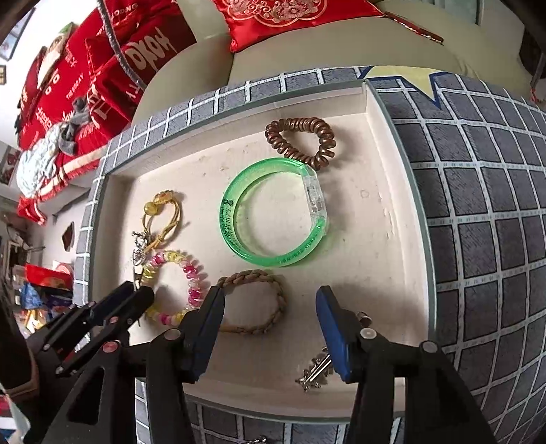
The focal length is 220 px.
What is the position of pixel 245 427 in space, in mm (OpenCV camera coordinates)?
(-21, 159, 115)

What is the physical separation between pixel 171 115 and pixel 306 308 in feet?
0.902

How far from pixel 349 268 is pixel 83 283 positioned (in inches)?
13.85

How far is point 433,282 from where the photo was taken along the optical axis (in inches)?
3.29

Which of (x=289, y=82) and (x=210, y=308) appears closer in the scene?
(x=210, y=308)

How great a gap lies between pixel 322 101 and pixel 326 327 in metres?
0.151

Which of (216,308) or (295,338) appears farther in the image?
(295,338)

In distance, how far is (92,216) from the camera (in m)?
0.261

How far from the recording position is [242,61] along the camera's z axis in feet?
1.378

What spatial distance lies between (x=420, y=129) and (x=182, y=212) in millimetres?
213

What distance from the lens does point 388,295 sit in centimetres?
11.6

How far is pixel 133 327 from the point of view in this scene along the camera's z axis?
17.1 centimetres

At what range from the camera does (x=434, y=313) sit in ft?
0.260

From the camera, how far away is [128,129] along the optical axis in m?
0.283

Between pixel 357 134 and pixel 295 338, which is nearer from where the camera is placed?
pixel 295 338

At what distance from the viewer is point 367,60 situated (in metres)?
0.278

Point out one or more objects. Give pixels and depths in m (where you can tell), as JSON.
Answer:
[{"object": "brown spiral hair tie", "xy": [300, 140]}, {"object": "green bangle", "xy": [275, 214]}, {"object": "braided brown bracelet", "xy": [255, 302]}, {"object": "silver hair pin", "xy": [315, 372], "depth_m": 0.112}, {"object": "grey checked table cloth", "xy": [490, 207]}]

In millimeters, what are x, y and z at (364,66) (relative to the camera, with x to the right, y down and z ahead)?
(94, -162, 172)
